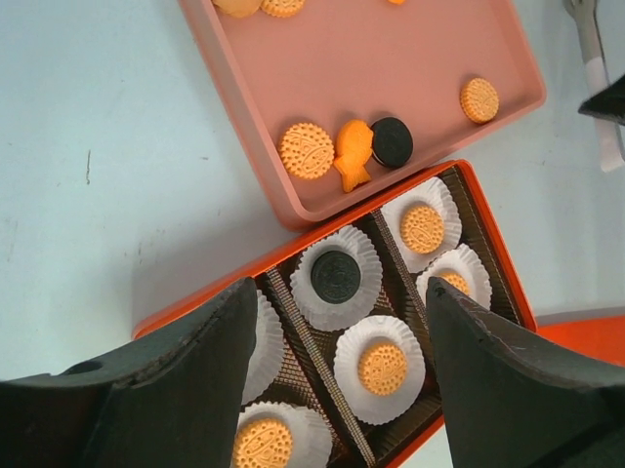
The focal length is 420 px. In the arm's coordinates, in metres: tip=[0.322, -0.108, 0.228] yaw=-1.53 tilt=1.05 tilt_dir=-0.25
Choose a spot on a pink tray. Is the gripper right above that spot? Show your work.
Pink tray: pixel (364, 58)
Spot straight below the gripper: (224, 283)
Gap right in the image ≈ 0.123 m
Gap up in the image ≈ 0.211 m
Image right, in the arm's axes = (cos(yaw), sin(yaw)) = (cos(-1.53), sin(-1.53)) = (0.041, -0.999)
Image up, in the arm's axes = (-sin(yaw), cos(yaw)) = (0.999, 0.041)
Move = gap right · image right + gap up · image up = 0.123 · (0.041, -0.999) + 0.211 · (0.999, 0.041) = (0.216, -0.114) m
New position = tip + move = (0.322, -0.108) + (0.216, -0.114) = (0.538, -0.222) m
Distance to move = √(0.216² + (-0.114)²) = 0.244 m
Lined up (within 0.02 m)? 0.244 ≥ 0.02, so no
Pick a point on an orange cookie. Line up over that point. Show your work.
Orange cookie: pixel (307, 146)
Spot straight below the gripper: (224, 283)
Gap right in the image ≈ 0.060 m
Gap up in the image ≈ 0.113 m
Image right, in the arm's axes = (cos(yaw), sin(yaw)) = (cos(-1.53), sin(-1.53)) = (0.041, -0.999)
Image up, in the arm's axes = (-sin(yaw), cos(yaw)) = (0.999, 0.041)
Move = gap right · image right + gap up · image up = 0.060 · (0.041, -0.999) + 0.113 · (0.999, 0.041) = (0.115, -0.055) m
New position = tip + move = (0.322, -0.108) + (0.115, -0.055) = (0.437, -0.163) m
Distance to move = √(0.115² + (-0.055)²) = 0.127 m
Lined up to begin with (within 0.02 m)? 0.127 ≥ 0.02, so no
